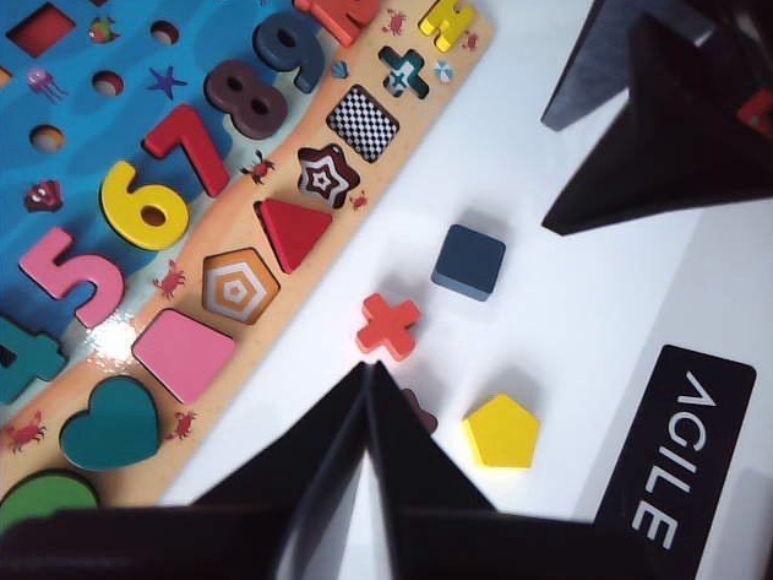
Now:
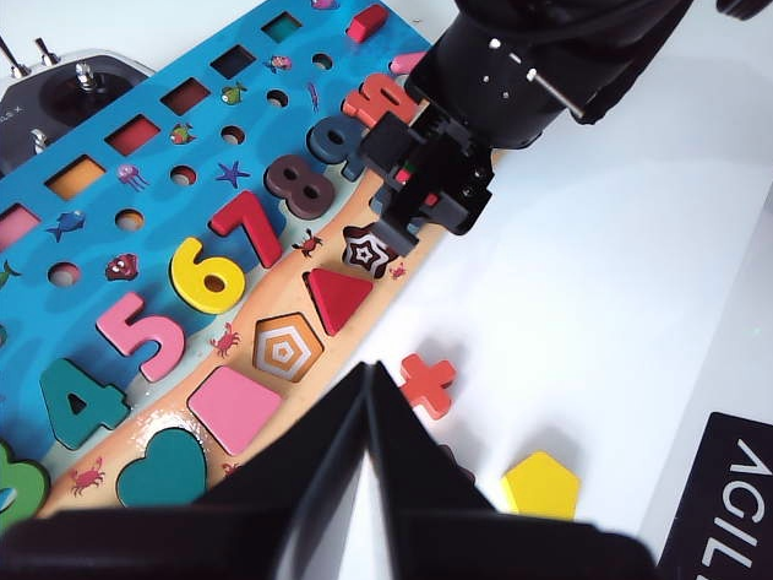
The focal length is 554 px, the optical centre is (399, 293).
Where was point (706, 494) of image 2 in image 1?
[653, 425]
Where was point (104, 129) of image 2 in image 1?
[6, 21]
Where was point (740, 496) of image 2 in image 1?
[685, 426]
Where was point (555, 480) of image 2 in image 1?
[515, 421]
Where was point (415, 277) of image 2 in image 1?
[377, 207]
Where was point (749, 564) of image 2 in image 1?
[687, 490]
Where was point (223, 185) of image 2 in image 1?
[156, 96]
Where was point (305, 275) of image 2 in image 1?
[257, 205]
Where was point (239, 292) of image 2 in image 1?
[182, 225]
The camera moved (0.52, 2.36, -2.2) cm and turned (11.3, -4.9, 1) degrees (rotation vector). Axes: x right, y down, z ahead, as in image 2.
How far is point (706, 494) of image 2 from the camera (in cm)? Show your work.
Same point in image 1: (653, 425)
Lens distortion: small
Without the rotation = (653, 425) rotated by (-11.3, 4.9, -1) degrees = (738, 552)
Parallax in y = 552 - 494 = 58 px
Pixels from centre = 552 - 293 = 259 px
Depth = (focal length * move down - pixels from centre * move ahead) / parallax = (554 * 2.36 - 259 * (-2.2)) / 58 = (1307.44 - (-569.8)) / 58 = 1877.24 / 58 = 32.4 cm
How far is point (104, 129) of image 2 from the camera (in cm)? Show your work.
Same point in image 1: (6, 21)
Lens distortion: small
Without the rotation = (6, 21) rotated by (-11.3, 4.9, -1) degrees = (93, 162)
Parallax in y = 162 - 129 = 33 px
Pixels from centre = 162 - 293 = -131 px
Depth = (focal length * move down - pixels from centre * move ahead) / parallax = (554 * 2.36 - (-131) * (-2.2)) / 33 = (1307.44 - 288.2) / 33 = 1019.24 / 33 = 30.9 cm
